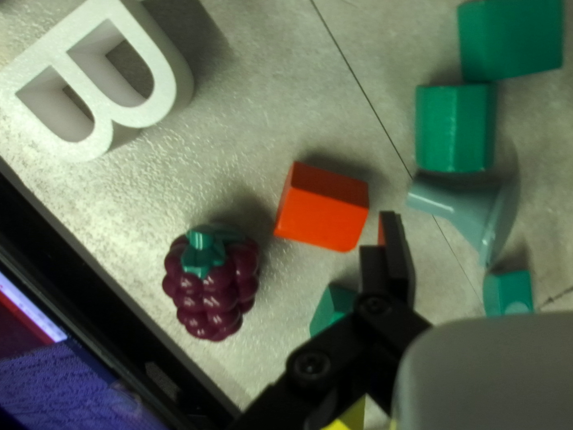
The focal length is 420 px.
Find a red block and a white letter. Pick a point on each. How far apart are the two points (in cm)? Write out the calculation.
Red block: pixel (322, 209), depth ≈ 20.3 cm
White letter: pixel (94, 75), depth ≈ 17.4 cm
Difference in the image plane ≈ 10.7 cm
Depth difference = 20.3 - 17.4 = 2.9 cm
Total distance = √(difference in the image plane² + depth difference²) = √(10.7² + 2.9²) = 11.1 cm
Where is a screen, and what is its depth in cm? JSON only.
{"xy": [42, 374], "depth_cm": 26.4}
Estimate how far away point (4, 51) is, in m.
0.196
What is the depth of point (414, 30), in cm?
21.8
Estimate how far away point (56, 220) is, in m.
0.223
